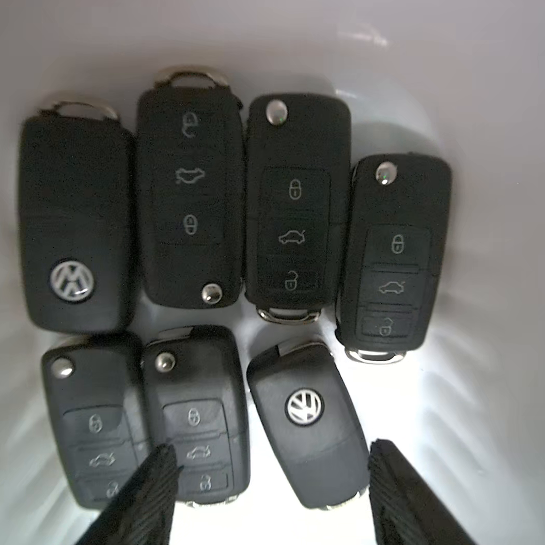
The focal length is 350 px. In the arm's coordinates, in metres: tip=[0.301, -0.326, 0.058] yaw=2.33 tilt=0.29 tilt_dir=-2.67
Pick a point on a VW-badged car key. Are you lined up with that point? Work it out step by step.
VW-badged car key: pixel (306, 430)
Where the gripper would land: (267, 412)
Error right in the picture ≈ 0.013 m
Error up in the picture ≈ -0.007 m
Picture right, in the arm's axes = (cos(yaw), sin(yaw)) = (cos(2.33), sin(2.33)) = (-0.688, 0.725)
Picture up, in the arm's axes = (-sin(yaw), cos(yaw)) = (-0.725, -0.688)
Move = error right × picture right + error up × picture up = 0.013 × (-0.688, 0.725) + (-0.007) × (-0.725, -0.688) = (-0.004, 0.014) m
New position = tip + move = (0.301, -0.326) + (-0.004, 0.014) = (0.297, -0.312) m
Length of the move = √((-0.004)² + 0.014²) = 0.015 m
Lined up (within 0.02 m)? 0.015 < 0.02, so yes
